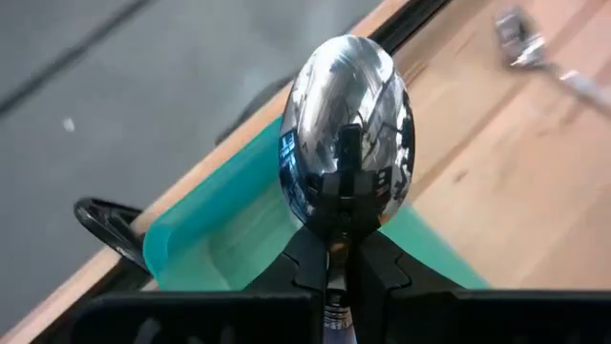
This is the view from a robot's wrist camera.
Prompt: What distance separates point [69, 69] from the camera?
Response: 105.7 cm

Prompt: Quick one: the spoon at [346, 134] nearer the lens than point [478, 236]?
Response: yes

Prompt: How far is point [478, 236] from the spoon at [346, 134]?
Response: 19.9 cm

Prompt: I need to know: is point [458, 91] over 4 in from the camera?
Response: yes

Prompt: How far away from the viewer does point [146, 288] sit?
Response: 22.6 cm

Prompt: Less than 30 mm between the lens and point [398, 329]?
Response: no

